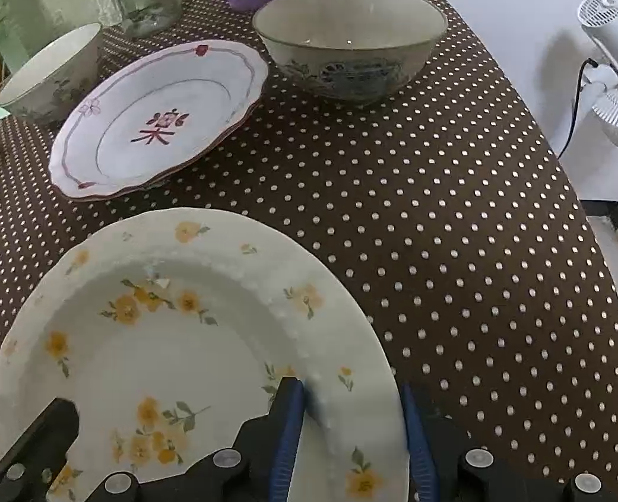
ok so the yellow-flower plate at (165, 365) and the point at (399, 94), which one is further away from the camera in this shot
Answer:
the point at (399, 94)
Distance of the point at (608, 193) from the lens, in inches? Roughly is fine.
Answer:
about 34 in
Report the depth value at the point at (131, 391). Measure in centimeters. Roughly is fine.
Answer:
about 14 cm
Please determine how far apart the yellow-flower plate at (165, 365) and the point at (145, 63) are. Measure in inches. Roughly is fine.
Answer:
about 10 in
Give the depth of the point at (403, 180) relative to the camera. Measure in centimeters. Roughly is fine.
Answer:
about 22 cm
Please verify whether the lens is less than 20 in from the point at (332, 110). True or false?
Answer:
true
